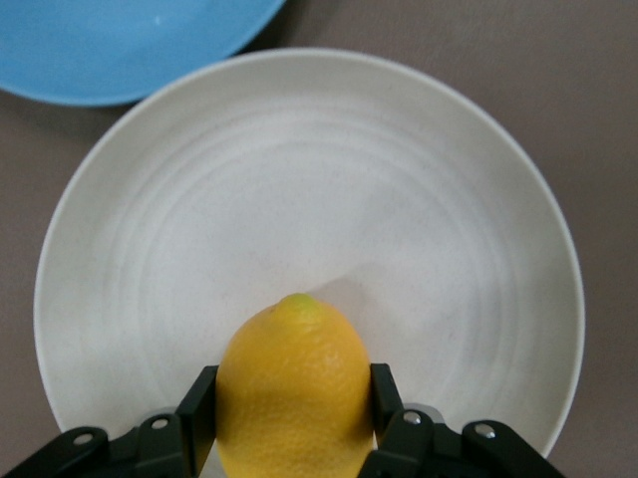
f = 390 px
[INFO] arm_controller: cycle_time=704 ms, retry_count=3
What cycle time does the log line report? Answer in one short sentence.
The log line reports a cycle time of 704 ms.
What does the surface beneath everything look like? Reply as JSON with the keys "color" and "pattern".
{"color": "brownish grey", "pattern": "plain"}
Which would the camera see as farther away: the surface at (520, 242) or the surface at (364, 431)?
The surface at (520, 242).
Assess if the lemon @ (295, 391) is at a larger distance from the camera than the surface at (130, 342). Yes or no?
No.
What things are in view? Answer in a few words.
A lemon, a white plate, part of a blue dish, and black gripper fingers.
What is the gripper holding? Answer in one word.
Lemon
